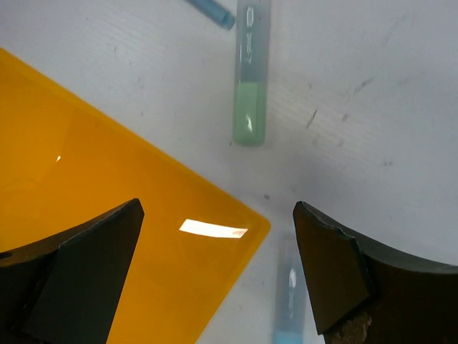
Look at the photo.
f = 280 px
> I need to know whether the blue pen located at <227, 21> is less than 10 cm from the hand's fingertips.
no
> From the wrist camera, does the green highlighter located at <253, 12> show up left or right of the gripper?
Right for the green highlighter.
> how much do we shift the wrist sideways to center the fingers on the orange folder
From here, 14.3 cm left.
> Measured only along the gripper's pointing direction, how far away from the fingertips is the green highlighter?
Approximately 13.8 cm.
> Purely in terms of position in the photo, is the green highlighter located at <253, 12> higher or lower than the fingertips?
The green highlighter located at <253, 12> is higher in the photo.
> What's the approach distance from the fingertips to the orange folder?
9.3 cm or so.
